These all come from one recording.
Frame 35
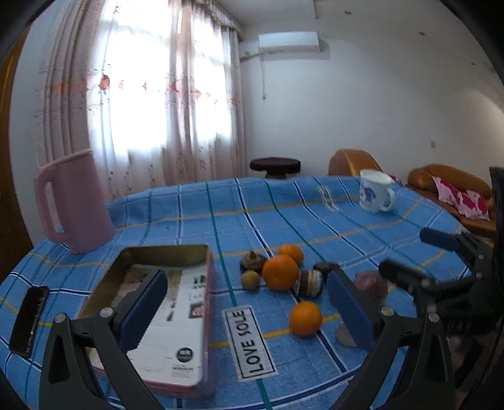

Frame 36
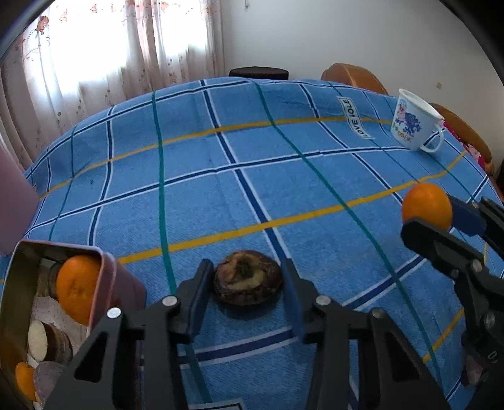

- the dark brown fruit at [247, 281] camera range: 9.8 centimetres
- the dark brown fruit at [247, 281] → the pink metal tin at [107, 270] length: 7.6 centimetres
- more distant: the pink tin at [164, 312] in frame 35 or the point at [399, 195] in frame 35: the point at [399, 195] in frame 35
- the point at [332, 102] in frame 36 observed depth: 25.6 centimetres
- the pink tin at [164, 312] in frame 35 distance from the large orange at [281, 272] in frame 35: 15.5 centimetres
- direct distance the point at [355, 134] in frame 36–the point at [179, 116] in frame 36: 26.8 centimetres
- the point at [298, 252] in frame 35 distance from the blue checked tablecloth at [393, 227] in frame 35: 29.0 centimetres
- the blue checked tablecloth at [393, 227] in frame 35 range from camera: 36.2 centimetres
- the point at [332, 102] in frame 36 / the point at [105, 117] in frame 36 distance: 36.4 centimetres
